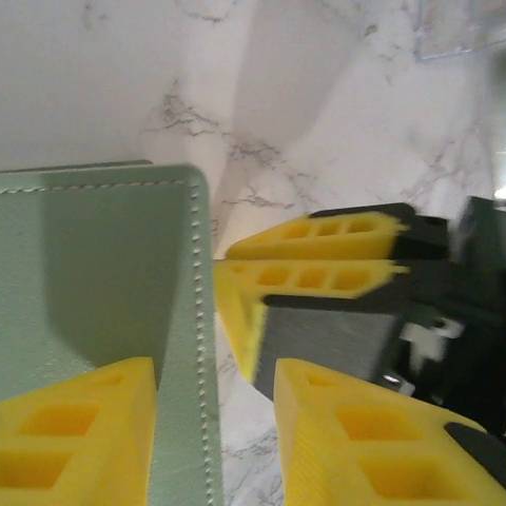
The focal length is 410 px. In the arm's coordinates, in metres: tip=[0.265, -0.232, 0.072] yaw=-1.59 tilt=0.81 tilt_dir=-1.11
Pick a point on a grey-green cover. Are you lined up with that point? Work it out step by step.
Grey-green cover: at (38, 278)
Spot straight below the gripper: (206, 374)
Error right in the picture ≈ -0.029 m
Error up in the picture ≈ 0.024 m
Picture right, in the arm's axes = (cos(yaw), sin(yaw)) = (cos(-1.59), sin(-1.59)) = (-0.019, -1.000)
Picture up, in the arm's axes = (-sin(yaw), cos(yaw)) = (1.000, -0.019)
Move = error right * picture right + error up * picture up = -0.029 * (-0.019, -1.000) + 0.024 * (1.000, -0.019) = (0.025, 0.029) m
Target = tip + move = (0.265, -0.232) + (0.025, 0.029) = (0.290, -0.203) m
Length of the move = sqrt(0.025^2 + 0.029^2) = 0.038 m
Lined up (within 0.02 m)? 0.038 >= 0.02, so no
